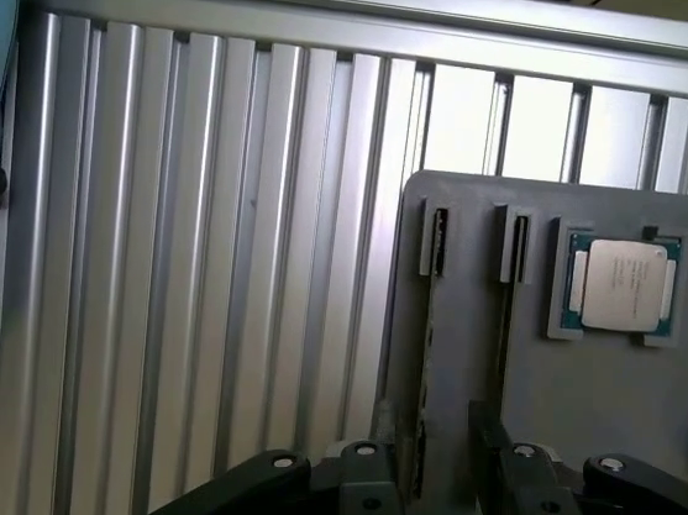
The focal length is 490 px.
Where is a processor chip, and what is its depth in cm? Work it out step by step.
Position in the image: (626, 269)
Edge pixels: (622, 330), (630, 241)
Size in pixels = sqrt((630 - 622)^2 + (330 - 241)^2) = 89 px
Real size: about 4.2 cm
Depth = focal length * real size / size in pixels = 490 * 4.2 / 89 = 23.1 cm
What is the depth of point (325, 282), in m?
0.250
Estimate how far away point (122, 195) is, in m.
0.244
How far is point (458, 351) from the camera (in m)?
0.243
